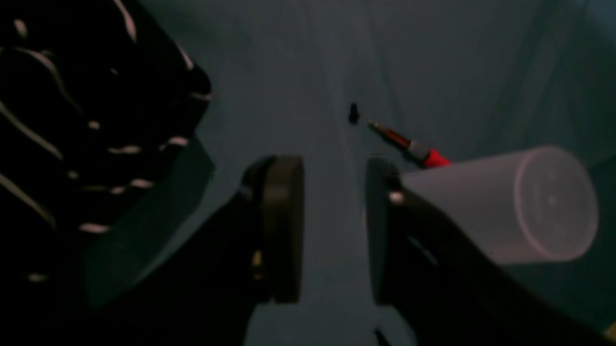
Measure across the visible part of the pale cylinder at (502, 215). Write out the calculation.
True size ≈ 6.5 cm
Edge pixels: (491, 156), (512, 264)
Apparent size = √((512 - 491)² + (264 - 156)²) = 110 px
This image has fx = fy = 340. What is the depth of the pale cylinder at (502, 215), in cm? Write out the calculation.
Distance = focal length · true size / apparent size = 340 · 6.5 / 110 = 20.1 cm
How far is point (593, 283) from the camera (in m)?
0.399
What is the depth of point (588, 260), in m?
0.401
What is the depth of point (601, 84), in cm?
48.6
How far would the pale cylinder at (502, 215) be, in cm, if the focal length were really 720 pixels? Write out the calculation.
Distance = focal length · true size / apparent size = 720 · 6.5 / 110 = 42.5 cm
